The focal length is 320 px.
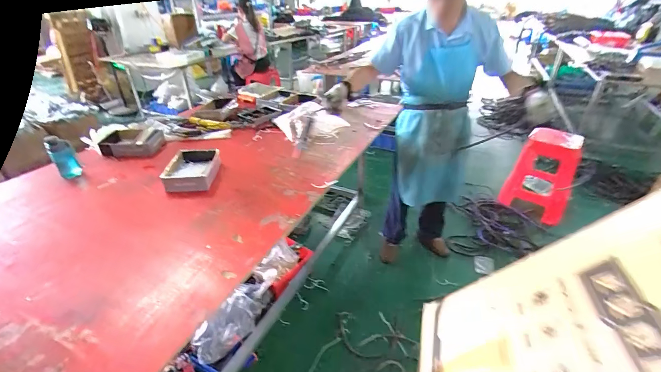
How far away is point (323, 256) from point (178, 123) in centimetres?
112.9

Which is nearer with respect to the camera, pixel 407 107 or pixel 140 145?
pixel 140 145

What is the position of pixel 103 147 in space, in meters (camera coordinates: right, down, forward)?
(-1.056, -0.180, 1.489)

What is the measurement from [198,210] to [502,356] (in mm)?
1030

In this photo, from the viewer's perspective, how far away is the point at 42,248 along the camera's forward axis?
1.008m

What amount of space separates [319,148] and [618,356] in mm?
1331

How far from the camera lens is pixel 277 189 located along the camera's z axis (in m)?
1.285

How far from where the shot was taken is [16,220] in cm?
111.1

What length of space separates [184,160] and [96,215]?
0.384 m

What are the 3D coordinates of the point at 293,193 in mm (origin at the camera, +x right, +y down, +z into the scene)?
(-145, 29, 1252)

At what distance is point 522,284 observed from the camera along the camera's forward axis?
0.485m

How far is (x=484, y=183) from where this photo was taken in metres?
2.683

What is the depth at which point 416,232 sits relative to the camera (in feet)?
6.901

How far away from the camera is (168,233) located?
1.093m

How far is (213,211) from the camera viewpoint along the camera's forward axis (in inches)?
45.26

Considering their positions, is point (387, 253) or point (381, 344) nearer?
point (381, 344)

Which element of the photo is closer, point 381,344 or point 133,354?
point 133,354

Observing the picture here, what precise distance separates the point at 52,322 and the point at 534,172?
9.487 feet

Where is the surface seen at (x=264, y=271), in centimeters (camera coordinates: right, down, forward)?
(-34.1, 44.7, 166.5)

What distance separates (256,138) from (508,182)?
2.001 metres

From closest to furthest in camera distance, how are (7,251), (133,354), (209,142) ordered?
1. (133,354)
2. (7,251)
3. (209,142)

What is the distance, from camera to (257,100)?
2009 millimetres

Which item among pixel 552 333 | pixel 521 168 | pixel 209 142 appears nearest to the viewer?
pixel 552 333
